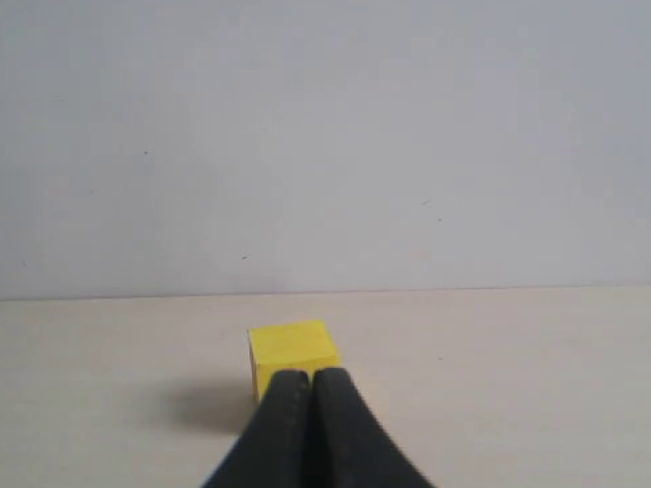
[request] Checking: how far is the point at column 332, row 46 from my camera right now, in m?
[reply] Estimated at 0.619 meters.
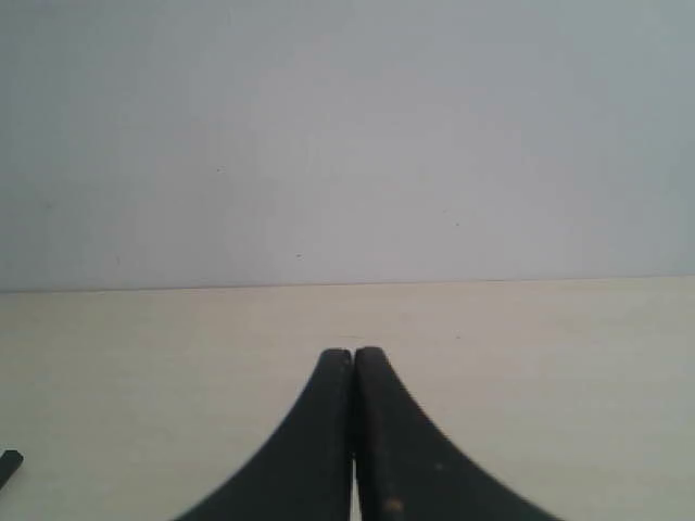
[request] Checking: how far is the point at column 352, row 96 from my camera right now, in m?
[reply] Estimated at 0.625 meters.
